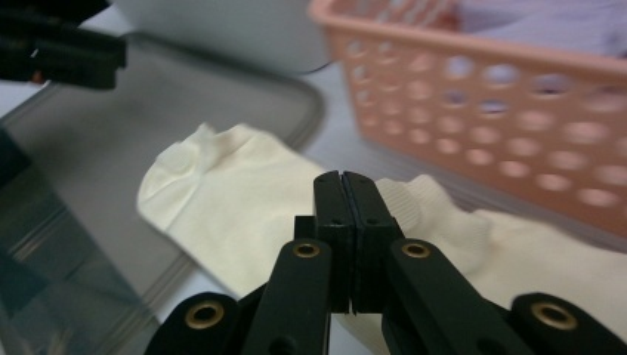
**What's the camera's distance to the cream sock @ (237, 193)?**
18.3 cm

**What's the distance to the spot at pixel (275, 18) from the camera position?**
21.5 cm

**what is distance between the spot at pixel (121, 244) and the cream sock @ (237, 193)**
8.3 cm

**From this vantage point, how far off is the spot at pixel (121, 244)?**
19.7 cm

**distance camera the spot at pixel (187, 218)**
17.7 cm

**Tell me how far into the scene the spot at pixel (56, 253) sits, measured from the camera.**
20.5 cm

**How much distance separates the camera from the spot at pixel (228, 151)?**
19.6 cm

